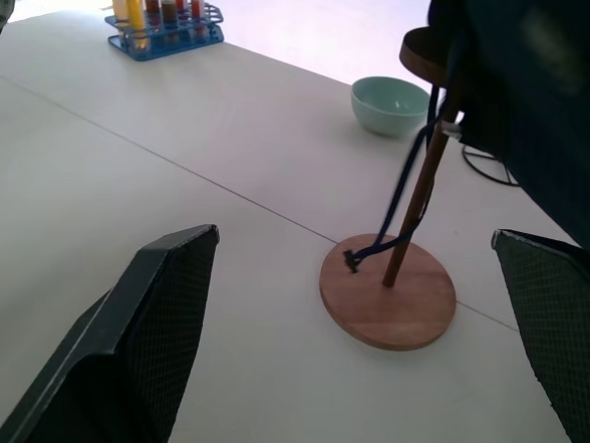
> Is pixel 213,207 at a shallower depth than pixel 468,322?
no
> Is pixel 417,48 at a shallower depth than pixel 109,306?
no
> Is pixel 263,200 at a shallower depth than pixel 167,27?
yes
> Estimate the real-world distance between pixel 213,207 and pixel 468,322.
30.2 centimeters
> what is distance of pixel 407,356 to the camera
35.3 centimeters
